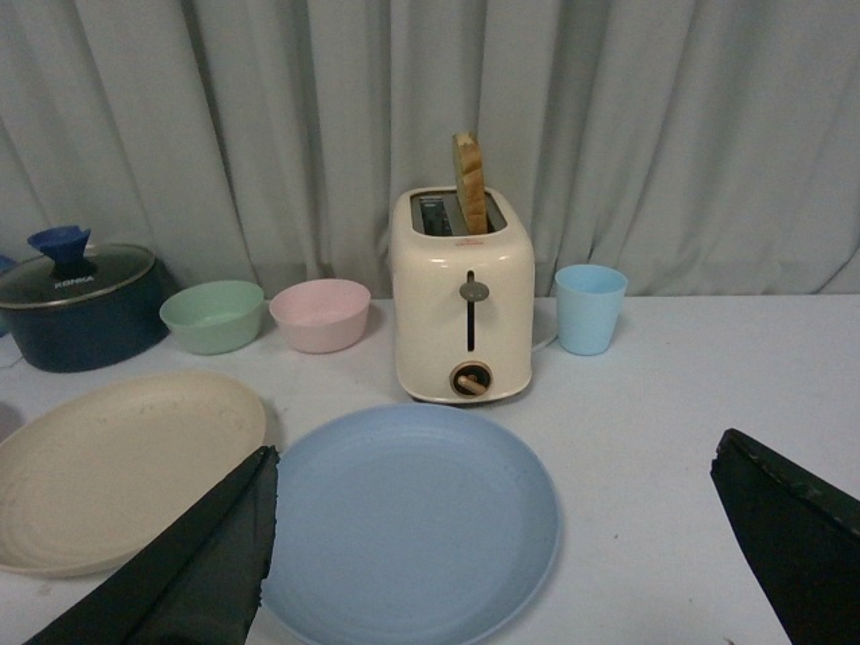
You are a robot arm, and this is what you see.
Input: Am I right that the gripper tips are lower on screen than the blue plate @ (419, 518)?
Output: no
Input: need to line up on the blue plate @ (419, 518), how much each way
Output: 1.7 centimeters left and 25.4 centimeters down
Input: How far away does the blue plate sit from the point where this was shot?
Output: 40.1 centimeters
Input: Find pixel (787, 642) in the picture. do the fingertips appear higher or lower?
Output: higher
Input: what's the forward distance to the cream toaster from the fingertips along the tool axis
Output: 32.3 centimeters
